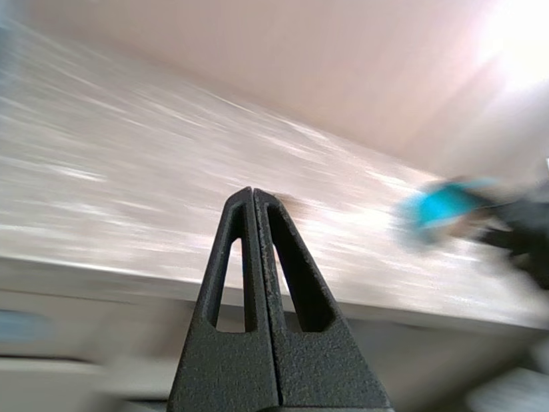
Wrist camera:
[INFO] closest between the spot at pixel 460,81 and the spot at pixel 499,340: the spot at pixel 499,340
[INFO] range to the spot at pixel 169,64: 83.2cm
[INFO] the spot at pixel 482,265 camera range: 110.1cm
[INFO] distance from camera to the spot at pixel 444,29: 99.6cm
